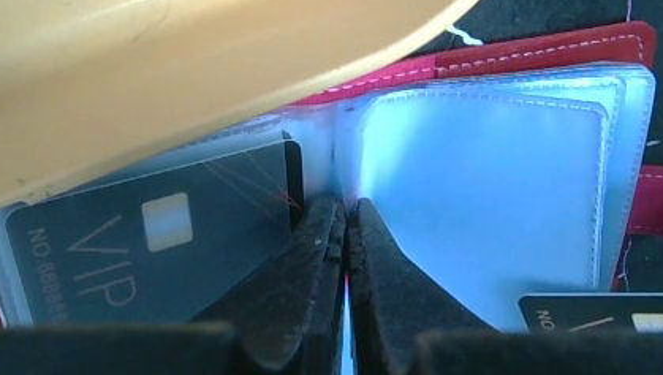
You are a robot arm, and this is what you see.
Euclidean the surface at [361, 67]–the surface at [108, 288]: 7 cm
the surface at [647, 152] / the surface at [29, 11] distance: 15 cm
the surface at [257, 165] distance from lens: 13 cm
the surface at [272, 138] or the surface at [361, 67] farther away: the surface at [272, 138]
